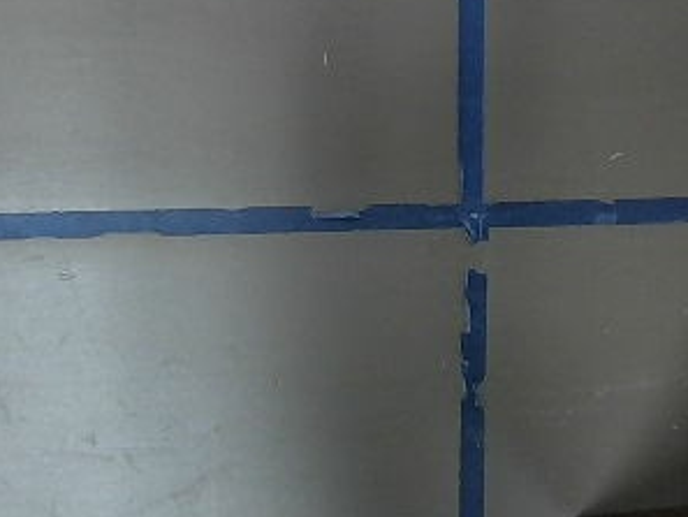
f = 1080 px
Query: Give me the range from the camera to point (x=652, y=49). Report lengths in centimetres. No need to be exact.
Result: About 42 cm.
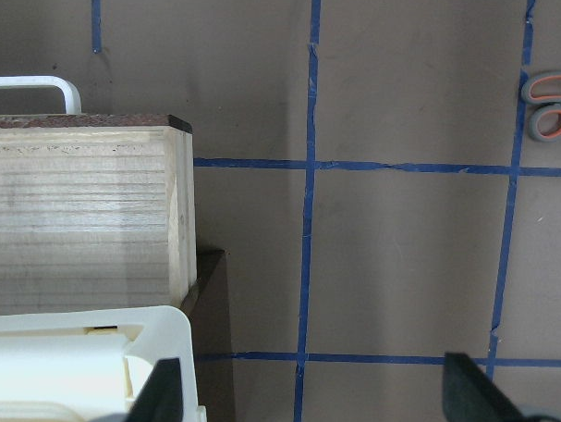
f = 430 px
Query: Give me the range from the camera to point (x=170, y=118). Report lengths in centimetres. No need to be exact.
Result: About 31 cm.
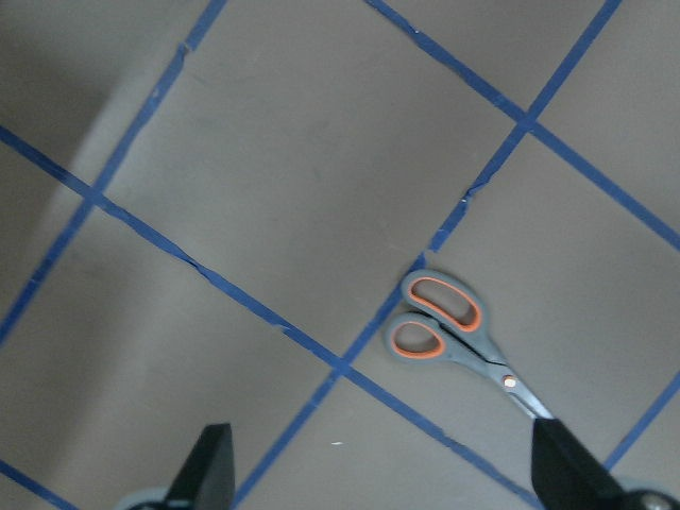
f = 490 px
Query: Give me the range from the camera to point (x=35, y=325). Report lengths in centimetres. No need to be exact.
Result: About 40 cm.
